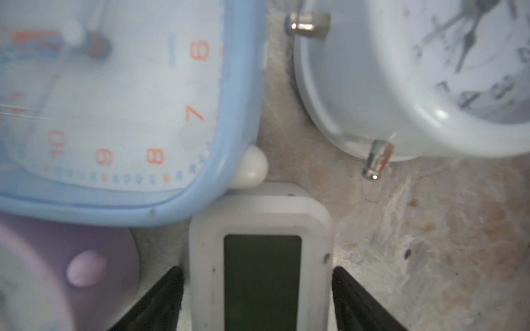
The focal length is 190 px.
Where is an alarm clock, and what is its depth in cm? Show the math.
Pixel: (260, 258)
Edges: (189, 256), (332, 256)
Apparent span = 332 - 189 = 143 px
Actual span ≈ 5.2 cm
Distance from the camera = focal length · actual span / apparent span = 190 · 5.2 / 143 = 6.9 cm
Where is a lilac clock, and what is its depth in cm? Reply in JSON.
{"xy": [43, 272], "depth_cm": 5.8}
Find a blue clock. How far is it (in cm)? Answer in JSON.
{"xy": [114, 99], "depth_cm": 5.3}
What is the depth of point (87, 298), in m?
0.066
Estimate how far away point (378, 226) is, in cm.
10.0
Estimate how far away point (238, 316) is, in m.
0.071
